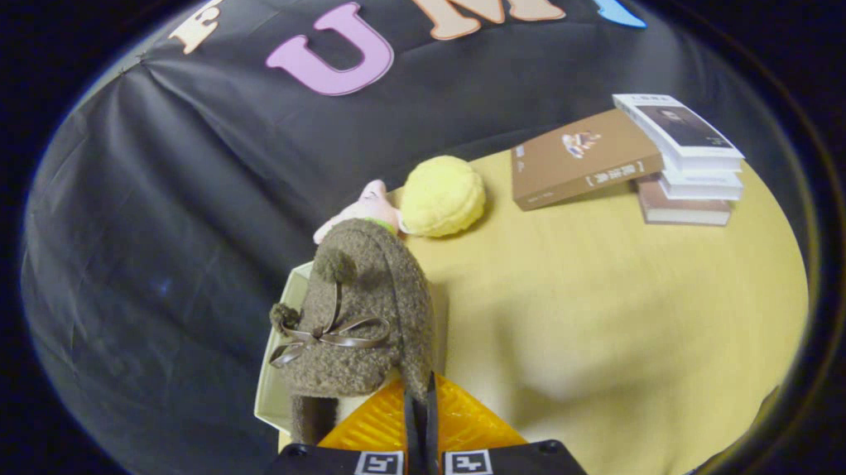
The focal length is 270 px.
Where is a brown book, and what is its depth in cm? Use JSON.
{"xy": [596, 153], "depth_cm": 32.6}
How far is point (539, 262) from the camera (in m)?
0.386
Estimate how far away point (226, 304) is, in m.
0.661
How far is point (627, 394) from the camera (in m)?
0.236
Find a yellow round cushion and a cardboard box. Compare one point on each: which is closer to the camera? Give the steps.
Yellow round cushion: pixel (441, 200), depth ≈ 43.0 cm
Cardboard box: pixel (272, 411), depth ≈ 29.2 cm
Compare the depths: 29.2 < 43.0
Closer: cardboard box
